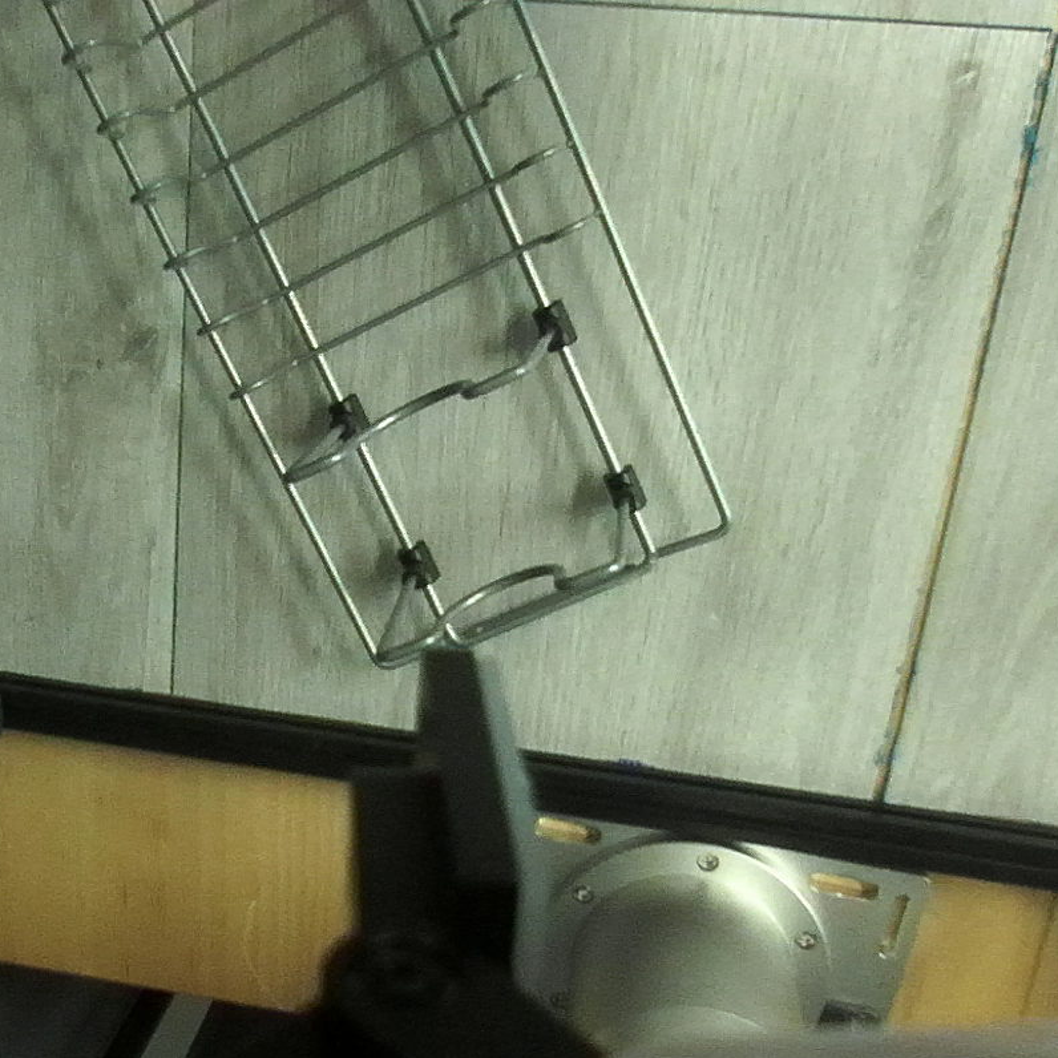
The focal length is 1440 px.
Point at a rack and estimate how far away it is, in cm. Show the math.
Position in the image: (371, 97)
Edges: (207, 345), (598, 180)
Size in the image = √((598 - 207)² + (345 - 180)²) = 424 px
Physical size ≈ 16.7 cm
Depth = focal length · physical size / size in the image = 1440 · 16.7 / 424 = 56.7 cm
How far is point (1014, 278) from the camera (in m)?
0.52
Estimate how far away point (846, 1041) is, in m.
0.08
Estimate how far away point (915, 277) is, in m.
0.53
